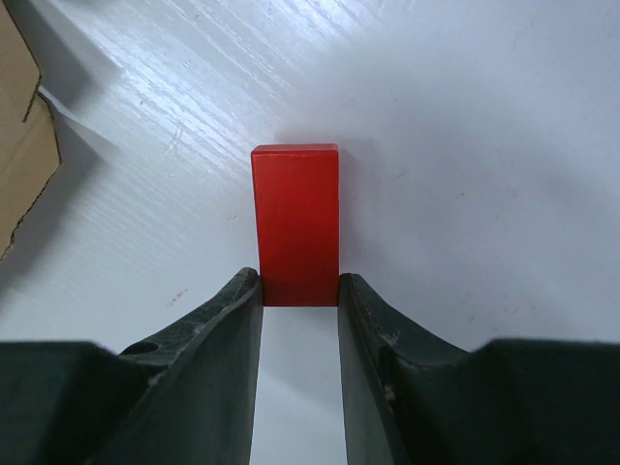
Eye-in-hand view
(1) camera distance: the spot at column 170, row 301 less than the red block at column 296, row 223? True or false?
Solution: false
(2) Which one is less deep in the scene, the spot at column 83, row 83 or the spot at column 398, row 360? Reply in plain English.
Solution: The spot at column 398, row 360 is the nearer one.
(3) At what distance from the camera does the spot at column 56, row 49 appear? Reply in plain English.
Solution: Estimated at 14.0 cm.
